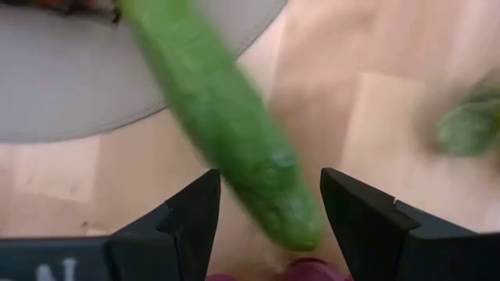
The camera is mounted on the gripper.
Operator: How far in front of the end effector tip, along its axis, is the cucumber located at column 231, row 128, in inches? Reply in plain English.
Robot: Looking down the gripper's axis, the fingertips are behind the cucumber located at column 231, row 128 by 0.6 in.
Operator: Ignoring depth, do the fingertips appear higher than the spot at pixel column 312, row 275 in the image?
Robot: Yes.
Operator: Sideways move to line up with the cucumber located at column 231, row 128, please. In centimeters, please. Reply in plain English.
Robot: With respect to the gripper tips, the lateral displacement of the cucumber located at column 231, row 128 is 1.9 cm to the left.
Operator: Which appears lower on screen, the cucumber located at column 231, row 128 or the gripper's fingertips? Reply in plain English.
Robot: The gripper's fingertips are lower in the picture.
